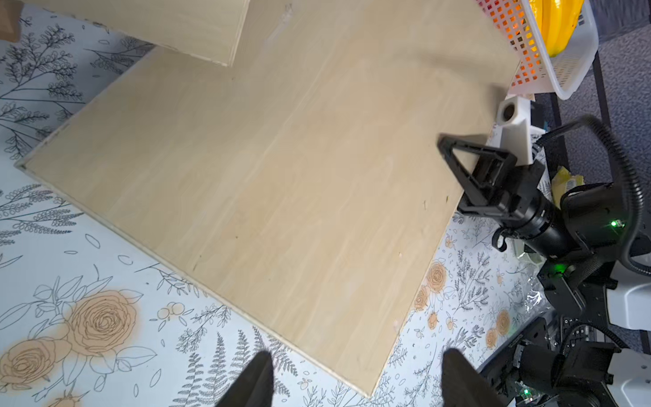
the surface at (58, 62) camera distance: 24.0 cm
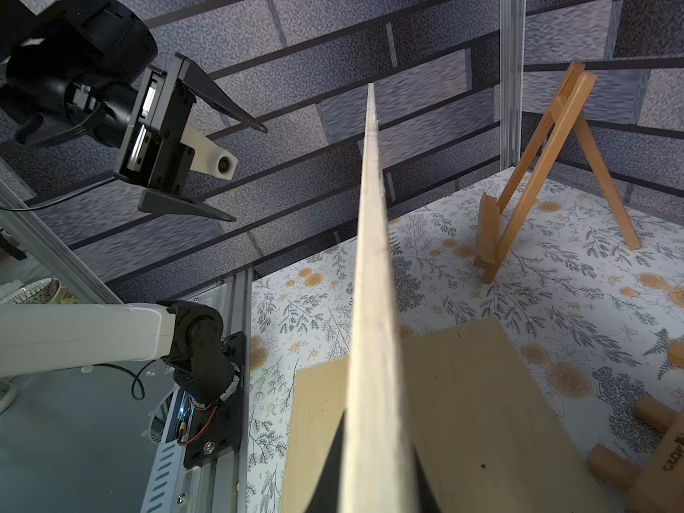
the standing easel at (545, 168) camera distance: 35.0 cm
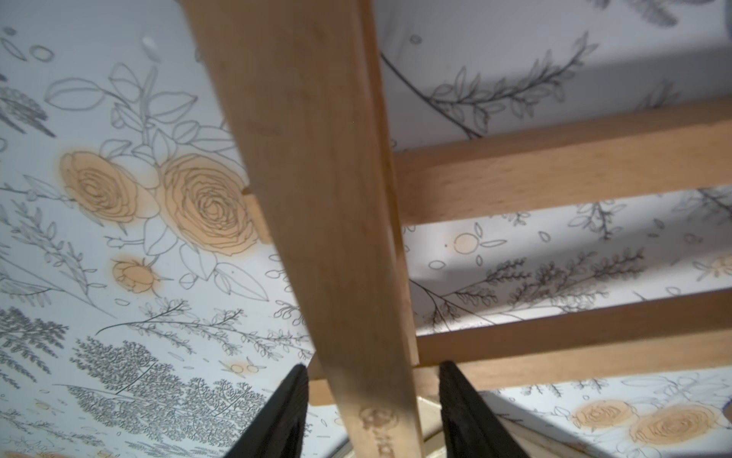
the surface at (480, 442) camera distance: 6.1 cm
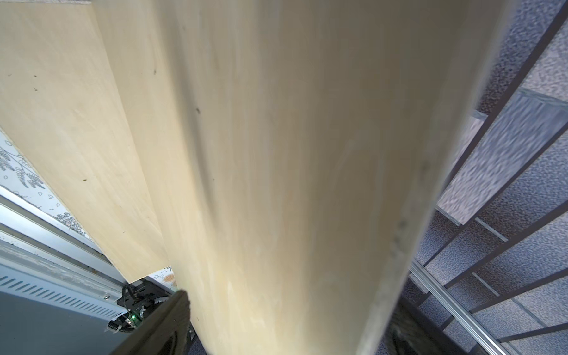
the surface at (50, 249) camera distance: 33.0 cm
